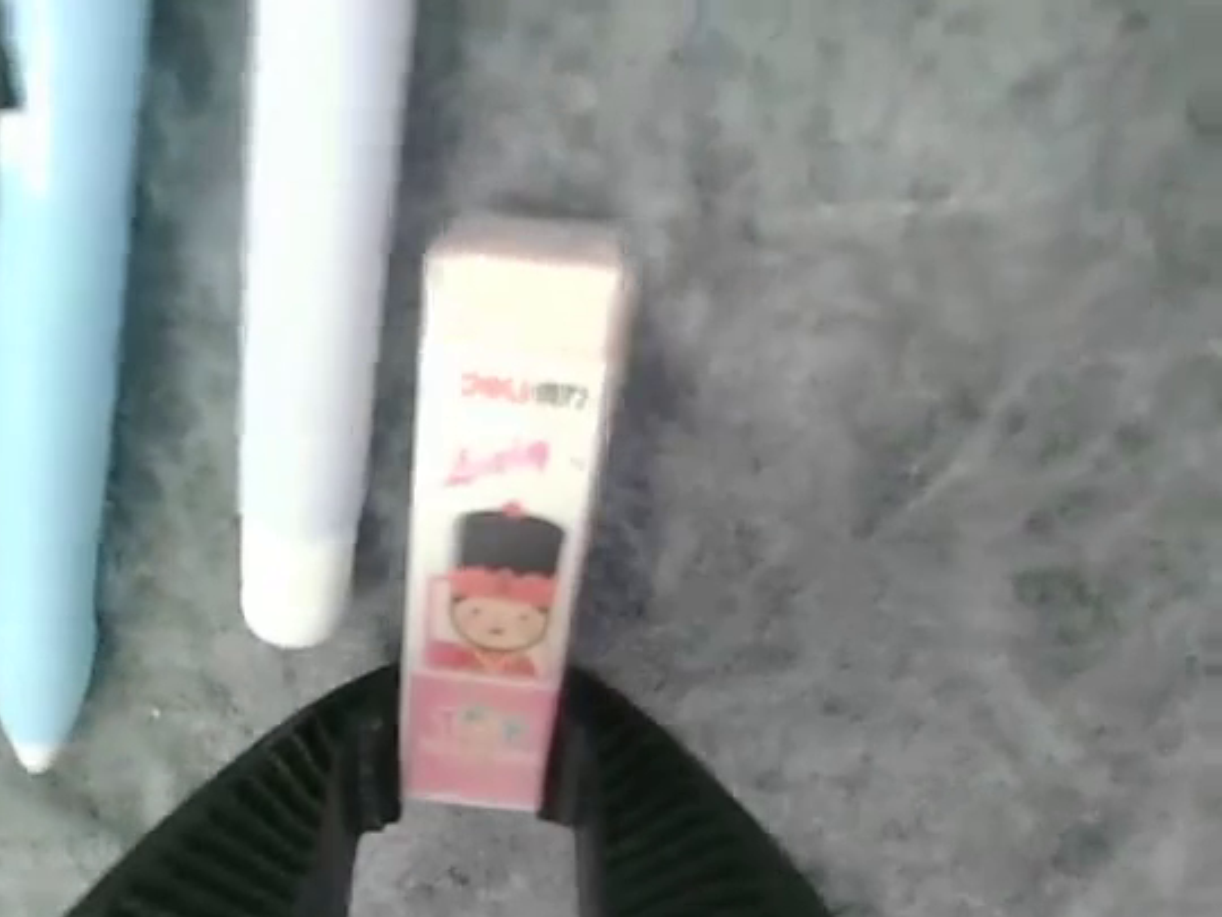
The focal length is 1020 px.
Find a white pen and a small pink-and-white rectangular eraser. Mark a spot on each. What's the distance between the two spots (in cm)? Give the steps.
White pen: at (317, 272), depth ~ 8.4 cm
Small pink-and-white rectangular eraser: at (510, 451), depth ~ 8.9 cm
Gap across the image ~ 2.1 cm
Depth gap = 8.9 - 8.4 = 0.5 cm
Straight-line distance = sqrt(gap across the image**2 + depth gap**2) = sqrt(2.1**2 + 0.5**2) = 2.2 cm
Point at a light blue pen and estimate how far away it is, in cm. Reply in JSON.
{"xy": [57, 340], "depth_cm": 9.3}
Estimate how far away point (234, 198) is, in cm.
9.3
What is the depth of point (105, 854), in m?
0.134
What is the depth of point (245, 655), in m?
0.118
